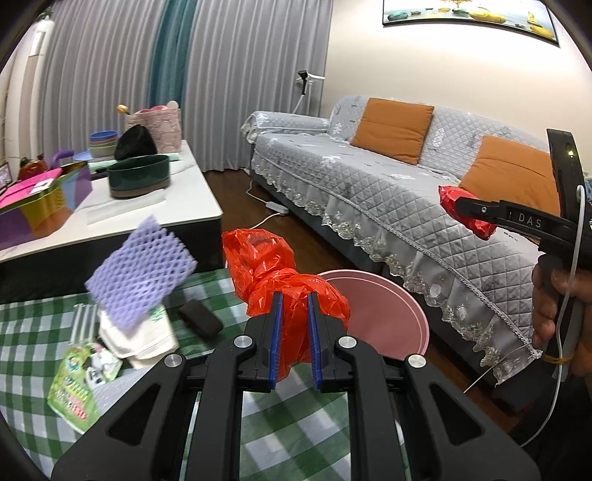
Q: How much further away from here is the black block at (200, 318) than the crumpled orange-red plastic bag at (270, 270)? Give it in centimeters. Roughly is fine.
A: 6 centimeters
Q: How much further away from here is the grey sofa at (389, 185) than the spot at pixel (357, 322)? Give it in centimeters. Roughly is fine.
A: 16 centimeters
Q: How much further away from here is the spot at pixel (192, 126) than the pink bin at (385, 315)? Give it in centimeters. Roughly is fine.
A: 127 centimeters
Q: How much further away from here is the spot at pixel (455, 87) than the red ball at (451, 197)? Give it in centimeters. Roughly is fine.
A: 68 centimeters
Q: Quick one: the spot at pixel (253, 224) or the spot at pixel (384, 236), which is farther out from the camera?
A: The spot at pixel (253, 224)
Q: Which of the spot at pixel (355, 201) and the spot at pixel (345, 421) is at the greater distance from the camera?
A: The spot at pixel (355, 201)
Q: need distance the crumpled orange-red plastic bag at (270, 270) to the grey sofa at (389, 185)
Give it in centimeters. Roughly is fine.
A: 60 centimeters
